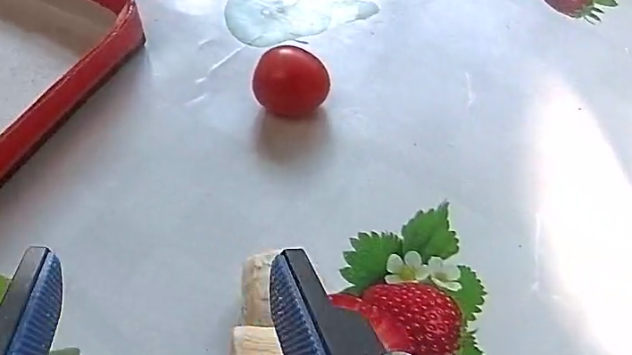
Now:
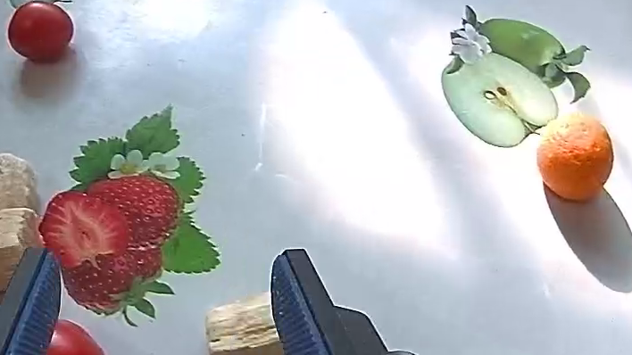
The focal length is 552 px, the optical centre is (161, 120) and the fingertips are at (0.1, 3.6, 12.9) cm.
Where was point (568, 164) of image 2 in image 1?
out of view
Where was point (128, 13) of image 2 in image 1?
[378, 72]
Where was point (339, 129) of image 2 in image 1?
[603, 249]
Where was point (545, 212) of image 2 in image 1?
out of view
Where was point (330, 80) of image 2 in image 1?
[592, 191]
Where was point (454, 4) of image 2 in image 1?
out of view
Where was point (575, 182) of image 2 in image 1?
out of view
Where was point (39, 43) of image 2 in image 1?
[292, 99]
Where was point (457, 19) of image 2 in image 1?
out of view
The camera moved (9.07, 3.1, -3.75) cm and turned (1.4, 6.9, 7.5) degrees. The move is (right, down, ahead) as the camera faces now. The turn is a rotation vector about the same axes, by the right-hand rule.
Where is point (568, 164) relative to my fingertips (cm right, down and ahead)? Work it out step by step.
Match in image 1: out of view, so can't triangulate
Depth ~ 16.8 cm
Right of the camera ~ 15.6 cm
Down from the camera ~ 1.7 cm
Offset = (right, down, depth) - fingertips = (15.6, 1.7, 16.8) - (0.1, 3.6, 12.9) = (15.5, -1.9, 3.9) cm
Is that point where the fingertips would close? no
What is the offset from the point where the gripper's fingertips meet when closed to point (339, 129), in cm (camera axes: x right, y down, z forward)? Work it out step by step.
Match in image 1: (603, 249)
Lens distortion: too large to triangulate
Depth ~ 22.6 cm
Right of the camera ~ 7.6 cm
Down from the camera ~ 0.4 cm
Offset = (right, down, depth) - fingertips = (7.6, 0.4, 22.6) - (0.1, 3.6, 12.9) = (7.5, -3.2, 9.7) cm
Is that point where the fingertips would close? no
